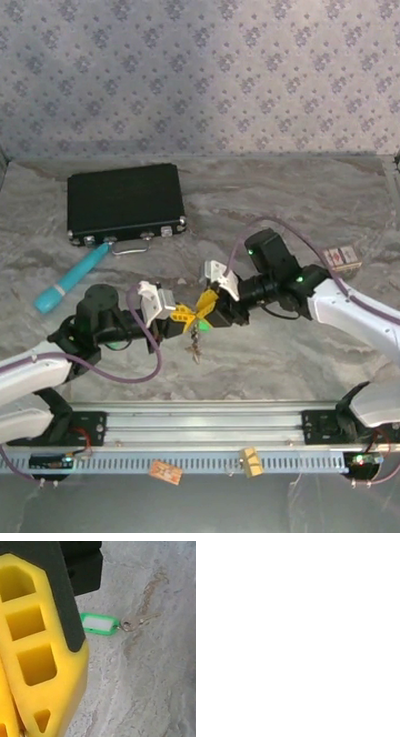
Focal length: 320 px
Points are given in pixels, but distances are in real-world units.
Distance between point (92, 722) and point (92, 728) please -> 0.5 centimeters.
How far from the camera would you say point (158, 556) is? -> 38.4 centimeters.
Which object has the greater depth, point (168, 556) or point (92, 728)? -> Point (168, 556).
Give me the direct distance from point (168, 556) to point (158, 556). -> 1.2 centimeters.
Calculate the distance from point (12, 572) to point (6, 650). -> 2.3 centimeters.
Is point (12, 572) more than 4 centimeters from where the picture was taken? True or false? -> True.
